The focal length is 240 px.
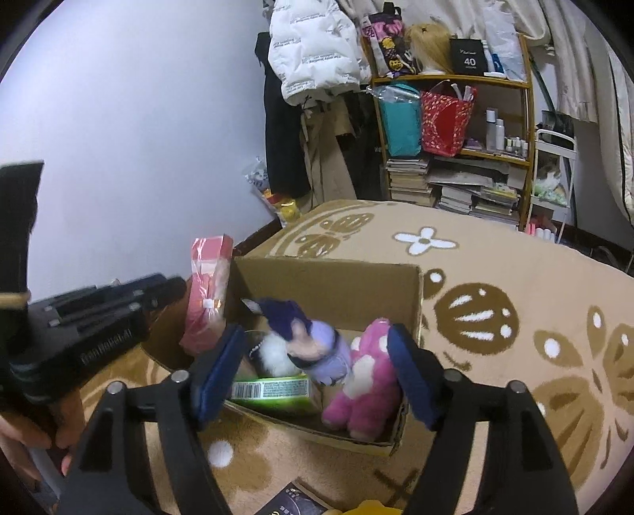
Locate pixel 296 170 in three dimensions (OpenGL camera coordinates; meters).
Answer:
(-0.091, 0.420, -1.054)

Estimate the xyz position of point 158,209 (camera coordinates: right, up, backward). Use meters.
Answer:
(-0.704, 0.237, -0.907)

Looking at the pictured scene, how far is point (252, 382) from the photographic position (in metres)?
0.199

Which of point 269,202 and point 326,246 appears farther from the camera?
point 269,202

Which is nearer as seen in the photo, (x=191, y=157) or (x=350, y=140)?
(x=191, y=157)

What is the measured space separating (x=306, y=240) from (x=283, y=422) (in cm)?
40.2

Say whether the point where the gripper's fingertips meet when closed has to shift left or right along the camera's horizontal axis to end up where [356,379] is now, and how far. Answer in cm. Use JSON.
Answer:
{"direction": "right", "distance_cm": 3.4}

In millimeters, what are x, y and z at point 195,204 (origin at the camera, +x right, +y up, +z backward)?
(-573, 276, -1033)

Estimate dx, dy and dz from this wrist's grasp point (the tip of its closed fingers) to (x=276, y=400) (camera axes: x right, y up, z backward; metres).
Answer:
(-0.035, -0.081, -0.054)

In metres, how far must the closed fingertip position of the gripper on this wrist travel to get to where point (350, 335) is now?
0.159

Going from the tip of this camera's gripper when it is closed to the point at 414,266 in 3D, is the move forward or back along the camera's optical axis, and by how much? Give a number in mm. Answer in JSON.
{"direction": "forward", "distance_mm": 61}

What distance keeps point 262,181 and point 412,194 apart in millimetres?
715

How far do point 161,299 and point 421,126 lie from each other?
101.0 centimetres

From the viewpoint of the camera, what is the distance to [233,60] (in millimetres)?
879

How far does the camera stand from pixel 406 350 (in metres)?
0.090

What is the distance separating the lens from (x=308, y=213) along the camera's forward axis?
24.31 inches

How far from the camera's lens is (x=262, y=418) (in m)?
0.125

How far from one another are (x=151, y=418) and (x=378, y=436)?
173 mm

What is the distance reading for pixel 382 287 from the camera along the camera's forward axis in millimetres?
216

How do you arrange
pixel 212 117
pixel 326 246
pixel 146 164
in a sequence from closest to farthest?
pixel 326 246 < pixel 146 164 < pixel 212 117

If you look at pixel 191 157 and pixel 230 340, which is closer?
pixel 230 340

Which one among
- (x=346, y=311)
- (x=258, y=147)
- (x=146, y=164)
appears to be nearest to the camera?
(x=346, y=311)

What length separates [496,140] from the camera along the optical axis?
0.724 meters

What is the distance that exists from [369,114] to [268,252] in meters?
0.961

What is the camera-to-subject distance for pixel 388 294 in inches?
8.65

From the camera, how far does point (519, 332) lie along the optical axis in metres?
0.210

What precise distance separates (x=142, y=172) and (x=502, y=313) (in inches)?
47.99
